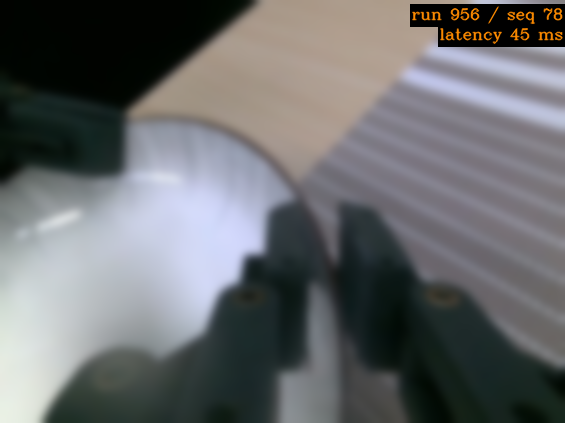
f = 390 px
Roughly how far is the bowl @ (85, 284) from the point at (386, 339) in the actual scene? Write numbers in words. fifteen centimetres
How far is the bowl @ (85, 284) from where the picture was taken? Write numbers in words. seventeen centimetres
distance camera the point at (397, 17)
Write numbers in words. twenty-five centimetres
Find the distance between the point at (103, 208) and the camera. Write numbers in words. seventeen centimetres
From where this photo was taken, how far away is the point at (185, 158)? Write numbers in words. seventeen centimetres
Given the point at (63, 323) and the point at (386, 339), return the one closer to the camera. the point at (386, 339)
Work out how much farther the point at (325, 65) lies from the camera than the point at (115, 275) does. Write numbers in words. seven centimetres
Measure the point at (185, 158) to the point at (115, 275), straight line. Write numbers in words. six centimetres
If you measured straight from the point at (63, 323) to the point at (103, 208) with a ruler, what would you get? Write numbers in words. five centimetres
